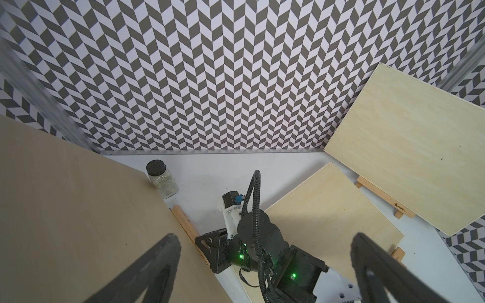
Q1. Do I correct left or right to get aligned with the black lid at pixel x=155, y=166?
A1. To bring the tool in line with the black lid at pixel x=155, y=166, nudge it left.

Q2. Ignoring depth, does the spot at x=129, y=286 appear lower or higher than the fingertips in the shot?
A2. In the shot, the spot at x=129, y=286 appears lower than the fingertips.

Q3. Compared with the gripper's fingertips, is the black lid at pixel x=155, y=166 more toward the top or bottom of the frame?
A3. The black lid at pixel x=155, y=166 is nearer the top of the frame than the gripper's fingertips.

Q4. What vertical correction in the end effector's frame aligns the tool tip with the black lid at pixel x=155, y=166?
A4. The TCP, moving up or down in gripper coordinates to center on the black lid at pixel x=155, y=166, needs to go 137 millimeters down.

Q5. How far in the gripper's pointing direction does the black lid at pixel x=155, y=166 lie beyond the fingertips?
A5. Measured along the approach axis, the fingertips are short of the black lid at pixel x=155, y=166 by 331 millimeters.

